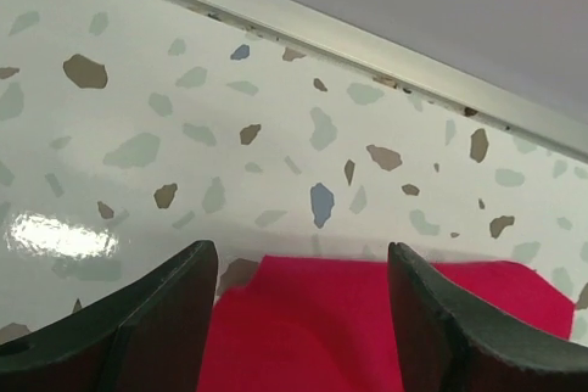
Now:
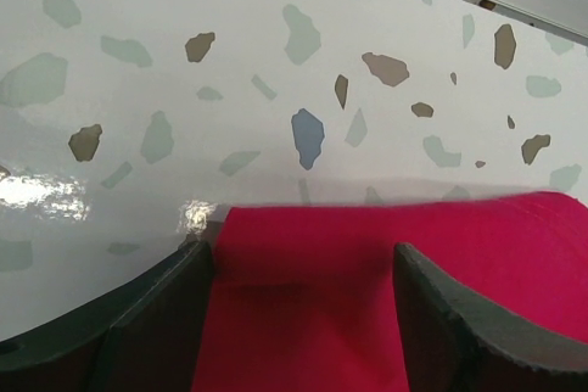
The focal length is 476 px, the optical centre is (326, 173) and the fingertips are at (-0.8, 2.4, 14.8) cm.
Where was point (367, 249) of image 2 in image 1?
[359, 290]
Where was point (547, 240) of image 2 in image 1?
[508, 301]
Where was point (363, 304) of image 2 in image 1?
[353, 332]
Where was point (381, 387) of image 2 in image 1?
out of view
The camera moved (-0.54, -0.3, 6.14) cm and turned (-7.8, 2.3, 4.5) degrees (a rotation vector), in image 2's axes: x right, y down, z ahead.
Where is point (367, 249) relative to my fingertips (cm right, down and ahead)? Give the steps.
Match in image 1: (359, 290)
Lens distortion: small
Corrected for the turn = (359, 290) rotated by (7.8, -2.3, -4.5) degrees = (346, 221)
Disparity in y = 221 - 249 = -28 px
Pixels from centre = 221 - 173 = 48 px
Depth = (focal length × move down - pixels from centre × move ahead) / disparity = (476 × (-0.3) - 48 × 6.14) / (-28) = (-142.8 - 294.72) / (-28) = -437.52 / (-28) = 15.6 cm
Right of the camera = (x - centre x) × depth / focal length = (367 - 326) × 15.6 / 476 = 1.3 cm
Down from the camera = (y - centre y) × depth / focal length = (249 - 173) × 15.6 / 476 = 2.5 cm
From the fingertips = (right, down, depth) - fingertips = (1.3, 2.5, 15.6) - (-0.8, 2.4, 14.8) = (2.1, 0.1, 0.8) cm
Would closing now pinch that exact spot? maybe
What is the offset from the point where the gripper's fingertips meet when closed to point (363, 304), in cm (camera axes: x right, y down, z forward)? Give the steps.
Match in image 1: (353, 332)
Lens distortion: small
Corrected for the turn = (353, 332) rotated by (7.8, -2.3, -4.5) degrees = (343, 261)
Disparity in y = 261 - 304 = -43 px
Pixels from centre = 261 - 173 = 88 px
Depth = (focal length × move down - pixels from centre × move ahead) / disparity = (476 × (-0.3) - 88 × 6.14) / (-43) = (-142.8 - 540.32) / (-43) = -683.12 / (-43) = 15.9 cm
Right of the camera = (x - centre x) × depth / focal length = (363 - 326) × 15.9 / 476 = 1.2 cm
Down from the camera = (y - centre y) × depth / focal length = (304 - 173) × 15.9 / 476 = 4.4 cm
From the fingertips = (right, down, depth) - fingertips = (1.2, 4.4, 15.9) - (-0.8, 2.4, 14.8) = (2.0, 2.0, 1.1) cm
Would closing now pinch that exact spot? no
